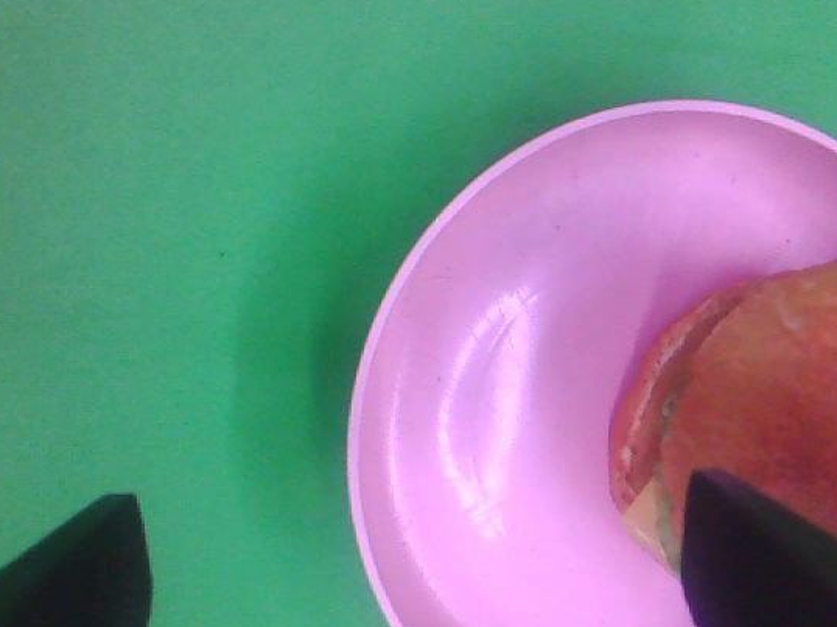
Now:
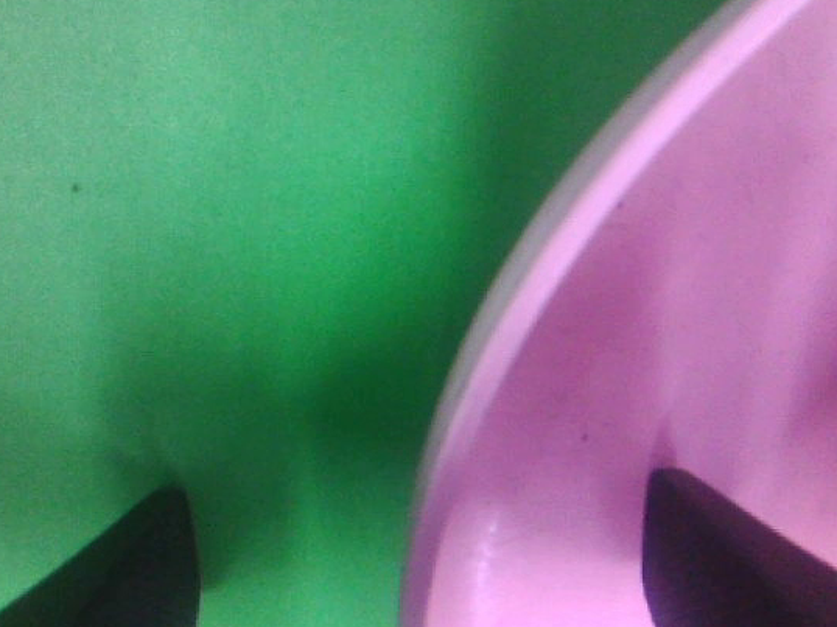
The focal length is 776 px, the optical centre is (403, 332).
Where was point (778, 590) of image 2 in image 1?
on the gripper
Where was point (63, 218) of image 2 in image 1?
[211, 264]
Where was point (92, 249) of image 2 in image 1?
[221, 278]
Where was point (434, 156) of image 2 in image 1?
[368, 246]
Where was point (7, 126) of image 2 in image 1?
[195, 225]
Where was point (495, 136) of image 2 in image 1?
[393, 239]
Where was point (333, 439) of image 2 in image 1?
[319, 377]
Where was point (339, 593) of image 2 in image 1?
[317, 466]
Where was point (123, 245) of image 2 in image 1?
[234, 277]
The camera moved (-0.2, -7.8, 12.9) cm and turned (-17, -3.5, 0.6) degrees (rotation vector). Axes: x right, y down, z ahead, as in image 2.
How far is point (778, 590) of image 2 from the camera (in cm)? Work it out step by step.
In image 1: it moves with the camera, so can't triangulate
Estimated depth ~ 8.8 cm
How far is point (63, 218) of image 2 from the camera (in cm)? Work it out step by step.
In image 1: (211, 264)
Lens distortion: small
With the camera's turn undone = (211, 264) rotated by (17, 3.5, -0.6) degrees = (247, 23)
Parallax in y = 23 - 218 = -195 px
Pixels from centre = 23 - 332 = -309 px
Depth = (focal length * move down - pixels from centre * move ahead) / parallax = (776 * (-7.8) - (-309) * 12.9) / (-195) = (-6052.8 - (-3986.1)) / (-195) = -2066.7 / (-195) = 10.6 cm
